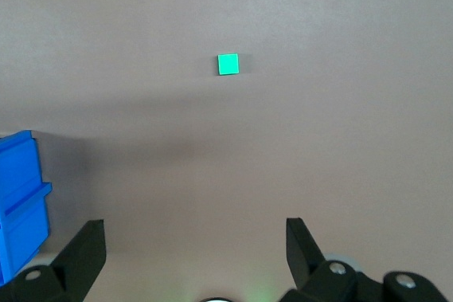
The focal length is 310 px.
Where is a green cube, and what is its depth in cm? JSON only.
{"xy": [228, 60], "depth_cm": 56.5}
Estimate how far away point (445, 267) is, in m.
0.660
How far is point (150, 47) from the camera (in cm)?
58.5
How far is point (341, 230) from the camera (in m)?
0.652
